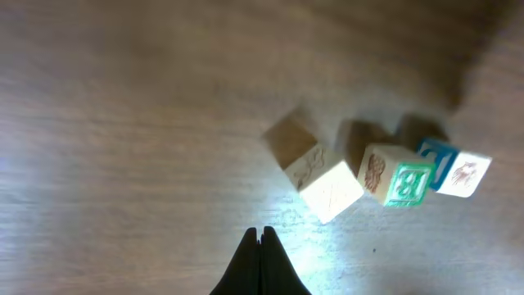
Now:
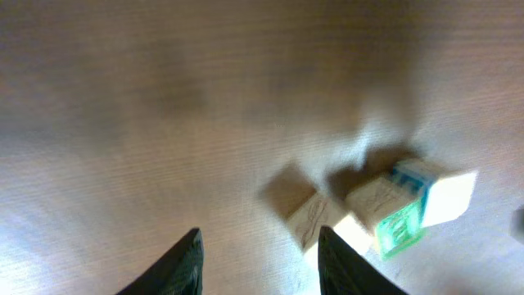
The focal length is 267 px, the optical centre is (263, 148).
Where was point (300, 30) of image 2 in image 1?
out of view
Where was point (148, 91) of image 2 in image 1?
out of view
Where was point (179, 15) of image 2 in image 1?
out of view
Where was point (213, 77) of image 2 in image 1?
out of view
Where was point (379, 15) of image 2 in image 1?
out of view
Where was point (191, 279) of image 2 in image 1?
on the gripper
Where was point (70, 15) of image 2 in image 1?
out of view
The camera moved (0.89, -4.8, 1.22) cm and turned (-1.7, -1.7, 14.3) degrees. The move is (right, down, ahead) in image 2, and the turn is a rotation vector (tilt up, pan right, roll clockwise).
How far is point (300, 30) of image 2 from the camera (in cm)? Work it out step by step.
Match in image 1: out of view, so can't triangulate
Depth ≈ 12.4 cm
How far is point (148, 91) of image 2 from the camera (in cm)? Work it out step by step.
Match in image 1: out of view, so can't triangulate
Depth ≈ 11.2 cm
